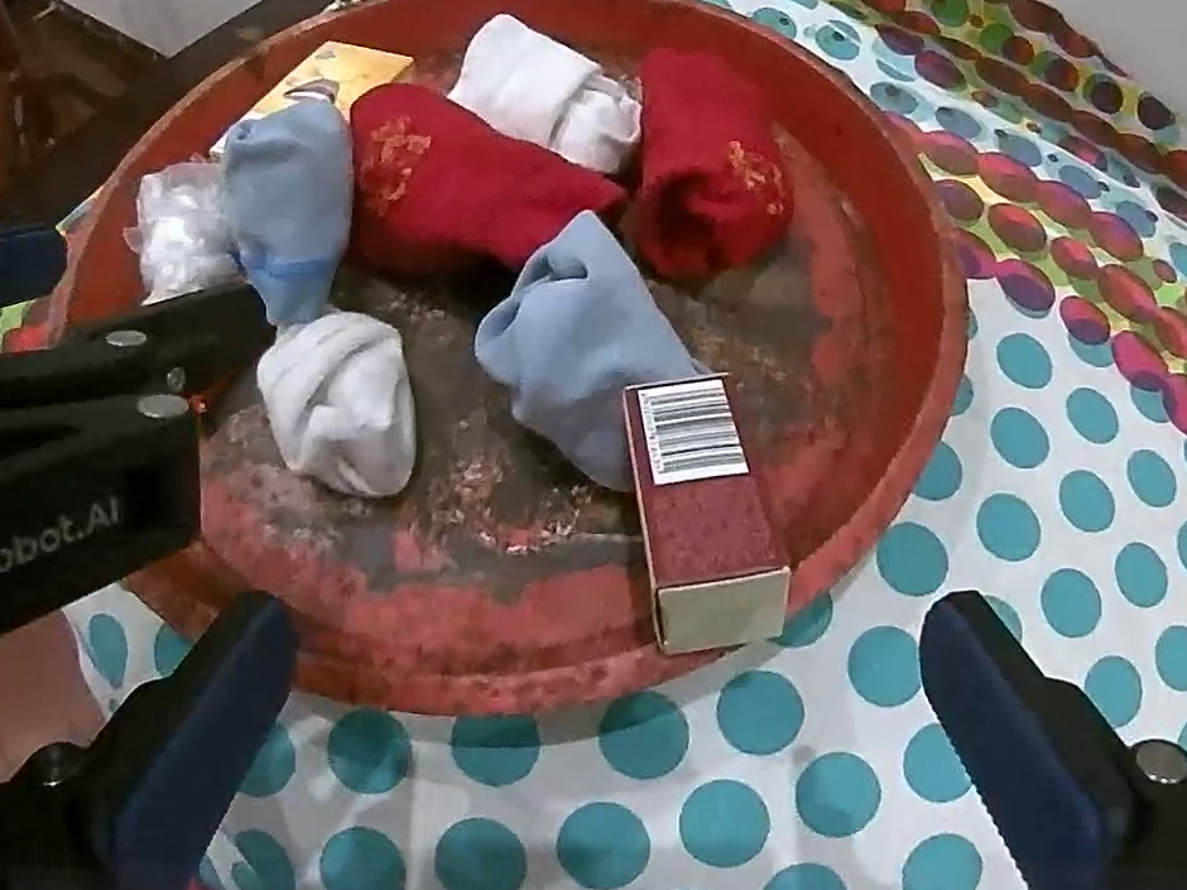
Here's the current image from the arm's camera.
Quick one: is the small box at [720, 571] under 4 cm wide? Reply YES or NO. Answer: YES
